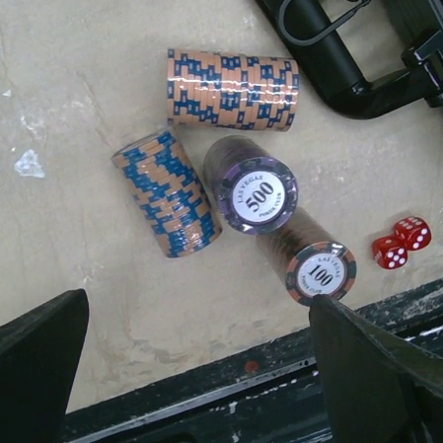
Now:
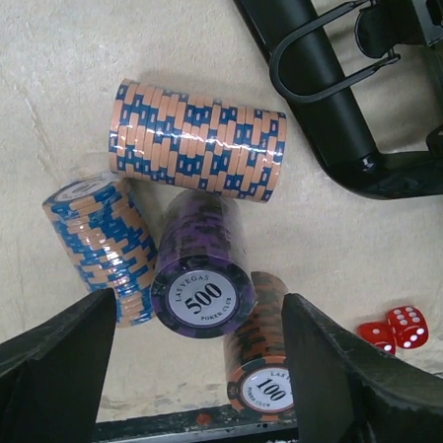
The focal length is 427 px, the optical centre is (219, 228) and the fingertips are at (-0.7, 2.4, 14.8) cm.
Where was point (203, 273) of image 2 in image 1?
[257, 174]
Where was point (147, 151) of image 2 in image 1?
[197, 94]
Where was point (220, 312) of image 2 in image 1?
[273, 207]
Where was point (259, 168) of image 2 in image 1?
[283, 96]
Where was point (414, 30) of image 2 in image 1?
out of view
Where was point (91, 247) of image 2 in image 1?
[158, 182]
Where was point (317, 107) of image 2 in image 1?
[315, 48]
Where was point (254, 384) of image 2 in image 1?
[306, 272]
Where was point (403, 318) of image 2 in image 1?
[407, 224]
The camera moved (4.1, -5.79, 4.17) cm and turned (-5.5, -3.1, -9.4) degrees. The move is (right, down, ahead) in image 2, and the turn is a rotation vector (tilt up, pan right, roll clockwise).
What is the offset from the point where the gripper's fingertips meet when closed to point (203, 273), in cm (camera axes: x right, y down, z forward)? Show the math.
Match in image 1: (257, 174)
Lens distortion: small
With the camera's turn undone = (257, 174) rotated by (5.5, 3.1, 9.4) degrees = (293, 140)
Disparity in y = 140 - 273 = -133 px
Pixels from centre = 140 - 228 = -88 px
Depth = (focal length * move down - pixels from centre * move ahead) / disparity = (427 * (-5.79) - (-88) * 4.17) / (-133) = (-2472.33 - (-366.96)) / (-133) = -2105.37 / (-133) = 15.8 cm
Right of the camera = (x - centre x) * depth / focal length = (203 - 219) * 15.8 / 427 = -0.6 cm
Down from the camera = (y - centre y) * depth / focal length = (273 - 228) * 15.8 / 427 = 1.7 cm
From the fingertips = (right, down, depth) - fingertips = (-0.6, 1.7, 15.8) - (-0.7, 2.4, 14.8) = (0.1, -0.7, 1.0) cm
Would the fingertips close on that exact spot? maybe
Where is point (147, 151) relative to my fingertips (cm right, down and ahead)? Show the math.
Match in image 1: (197, 94)
Lens distortion: small
With the camera's turn undone = (197, 94) rotated by (5.5, 3.1, 9.4) degrees = (246, 48)
Disparity in y = 48 - 151 = -103 px
Pixels from centre = 48 - 228 = -180 px
Depth = (focal length * move down - pixels from centre * move ahead) / disparity = (427 * (-5.79) - (-180) * 4.17) / (-103) = (-2472.33 - (-750.6)) / (-103) = -1721.73 / (-103) = 16.7 cm
Right of the camera = (x - centre x) * depth / focal length = (147 - 219) * 16.7 / 427 = -2.8 cm
Down from the camera = (y - centre y) * depth / focal length = (151 - 228) * 16.7 / 427 = -3.0 cm
From the fingertips = (right, down, depth) - fingertips = (-2.8, -3.0, 16.7) - (-0.7, 2.4, 14.8) = (-2.1, -5.4, 1.9) cm
Would the fingertips close on that exact spot? no
